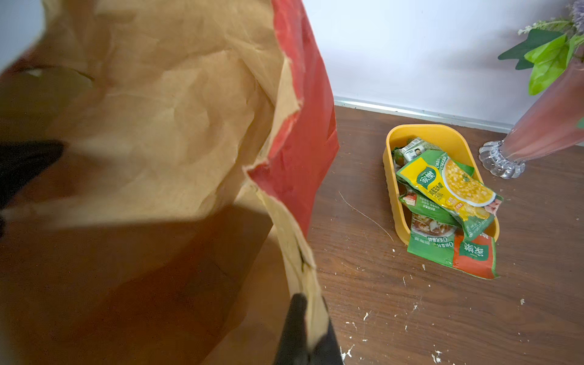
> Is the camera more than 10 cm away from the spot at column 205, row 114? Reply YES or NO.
YES
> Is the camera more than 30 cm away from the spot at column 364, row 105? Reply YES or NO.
YES
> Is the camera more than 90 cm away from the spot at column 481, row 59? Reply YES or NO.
NO
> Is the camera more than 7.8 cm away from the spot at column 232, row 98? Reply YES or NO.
YES
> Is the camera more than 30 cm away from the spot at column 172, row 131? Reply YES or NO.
NO
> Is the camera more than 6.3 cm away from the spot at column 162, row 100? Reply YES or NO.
YES
